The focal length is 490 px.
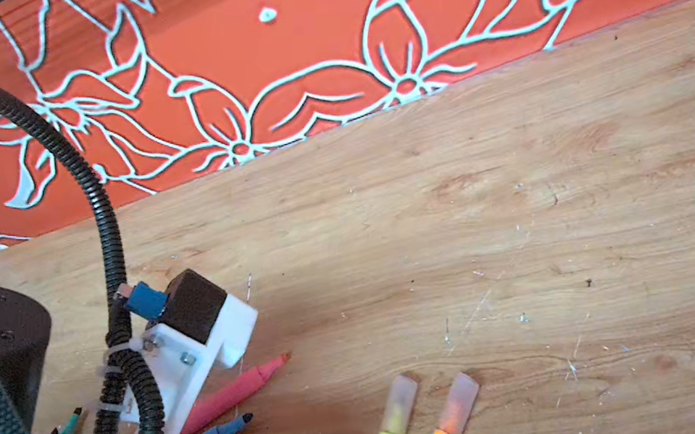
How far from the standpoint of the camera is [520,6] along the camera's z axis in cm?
51.5

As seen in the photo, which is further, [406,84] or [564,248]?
[406,84]

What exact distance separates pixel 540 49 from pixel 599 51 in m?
0.080

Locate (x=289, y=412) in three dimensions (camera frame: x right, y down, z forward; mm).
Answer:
(-42, 131, 345)

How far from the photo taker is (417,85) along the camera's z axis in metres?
0.578

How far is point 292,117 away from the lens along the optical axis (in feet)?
2.029

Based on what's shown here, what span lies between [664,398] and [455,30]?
0.401 m

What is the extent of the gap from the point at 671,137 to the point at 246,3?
0.424 meters

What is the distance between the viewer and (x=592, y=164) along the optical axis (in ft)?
1.251

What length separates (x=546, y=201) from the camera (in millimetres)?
376

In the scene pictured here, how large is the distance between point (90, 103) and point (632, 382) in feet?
2.115

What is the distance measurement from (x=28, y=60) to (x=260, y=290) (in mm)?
417

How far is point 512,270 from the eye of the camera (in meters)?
0.347

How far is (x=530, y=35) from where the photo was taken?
53.3cm

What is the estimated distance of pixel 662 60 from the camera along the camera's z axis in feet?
1.392

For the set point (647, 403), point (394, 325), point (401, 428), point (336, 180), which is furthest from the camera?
point (336, 180)

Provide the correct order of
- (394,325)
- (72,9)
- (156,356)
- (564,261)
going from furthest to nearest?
(72,9), (394,325), (564,261), (156,356)

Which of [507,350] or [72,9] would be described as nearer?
[507,350]

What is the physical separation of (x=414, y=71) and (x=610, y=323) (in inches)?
14.19

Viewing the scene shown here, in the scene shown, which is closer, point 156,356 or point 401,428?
point 156,356

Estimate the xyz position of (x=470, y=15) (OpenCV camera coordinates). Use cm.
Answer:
(13.2, -20.2, 52.4)

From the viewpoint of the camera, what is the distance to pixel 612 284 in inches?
12.13

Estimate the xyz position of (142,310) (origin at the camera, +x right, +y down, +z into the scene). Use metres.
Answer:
(-0.093, 0.040, 0.219)
